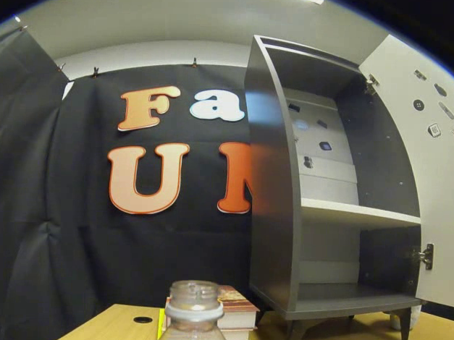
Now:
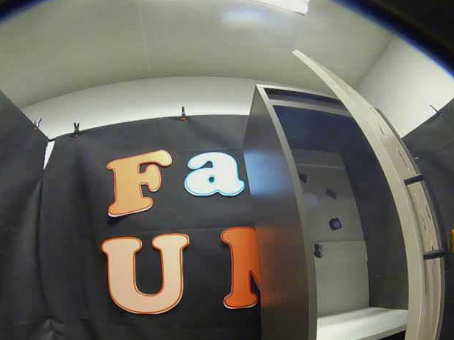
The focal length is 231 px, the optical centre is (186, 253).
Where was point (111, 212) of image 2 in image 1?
[121, 127]
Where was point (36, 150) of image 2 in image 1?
[57, 86]
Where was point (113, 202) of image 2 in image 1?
[123, 120]
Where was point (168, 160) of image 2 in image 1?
[177, 93]
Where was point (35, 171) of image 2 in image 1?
[54, 100]
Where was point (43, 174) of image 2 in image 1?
[61, 103]
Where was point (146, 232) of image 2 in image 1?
[151, 142]
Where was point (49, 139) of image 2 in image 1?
[69, 80]
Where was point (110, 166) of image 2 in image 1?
[124, 96]
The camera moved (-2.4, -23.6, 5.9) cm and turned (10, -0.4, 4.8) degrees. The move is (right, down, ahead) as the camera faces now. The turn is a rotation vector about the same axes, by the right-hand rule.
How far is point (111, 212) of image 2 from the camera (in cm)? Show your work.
In image 1: (121, 127)
Lens distortion: too large to triangulate
Estimated depth: about 82.4 cm
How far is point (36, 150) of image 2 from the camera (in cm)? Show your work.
In image 1: (57, 86)
Lens distortion: too large to triangulate
Estimated depth: about 81.0 cm
